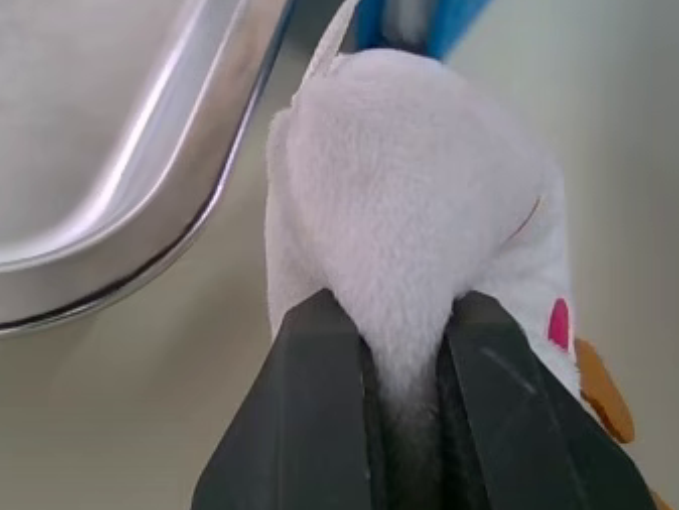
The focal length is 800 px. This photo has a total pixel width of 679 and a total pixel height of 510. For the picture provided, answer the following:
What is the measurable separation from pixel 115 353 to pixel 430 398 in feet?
0.30

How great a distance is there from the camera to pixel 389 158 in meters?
0.09

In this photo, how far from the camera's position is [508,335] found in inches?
3.00

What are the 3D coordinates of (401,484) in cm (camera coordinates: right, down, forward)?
(0.6, 2.1, 7.4)

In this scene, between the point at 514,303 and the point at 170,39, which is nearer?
the point at 514,303

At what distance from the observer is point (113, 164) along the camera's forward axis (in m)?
0.17

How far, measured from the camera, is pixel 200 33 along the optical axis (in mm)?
202

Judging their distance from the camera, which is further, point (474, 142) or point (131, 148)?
point (131, 148)

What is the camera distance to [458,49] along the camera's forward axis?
219 mm

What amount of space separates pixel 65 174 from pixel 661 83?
6.42 inches

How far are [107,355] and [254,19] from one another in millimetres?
87

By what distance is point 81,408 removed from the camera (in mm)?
145

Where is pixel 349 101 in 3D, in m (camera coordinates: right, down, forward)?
(0.001, -0.017, 0.088)

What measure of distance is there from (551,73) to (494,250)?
5.70 inches

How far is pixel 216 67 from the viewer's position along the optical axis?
0.18 meters

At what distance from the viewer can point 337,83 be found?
9.0 cm

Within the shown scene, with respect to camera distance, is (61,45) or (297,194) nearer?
(297,194)
